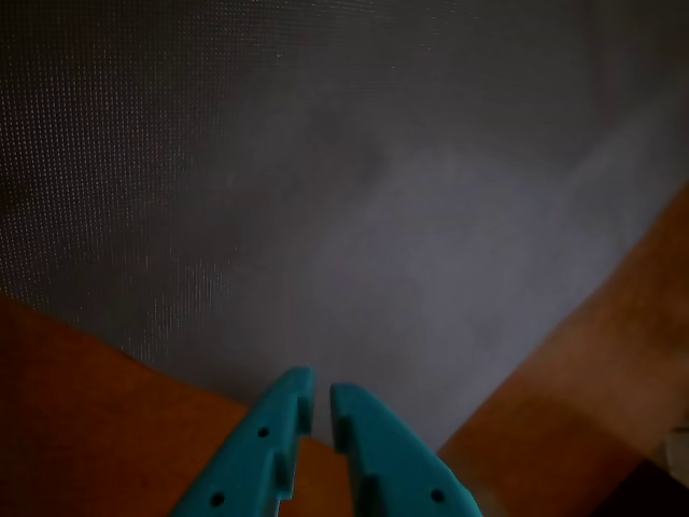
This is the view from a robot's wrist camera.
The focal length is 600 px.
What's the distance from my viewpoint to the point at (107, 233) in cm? 13.7
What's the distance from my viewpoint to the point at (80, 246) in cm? 13.3
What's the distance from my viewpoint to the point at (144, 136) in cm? 13.2
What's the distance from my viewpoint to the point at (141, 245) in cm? 14.5
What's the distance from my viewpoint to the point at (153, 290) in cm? 15.3
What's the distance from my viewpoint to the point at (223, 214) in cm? 15.5
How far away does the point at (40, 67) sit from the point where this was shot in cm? 10.8
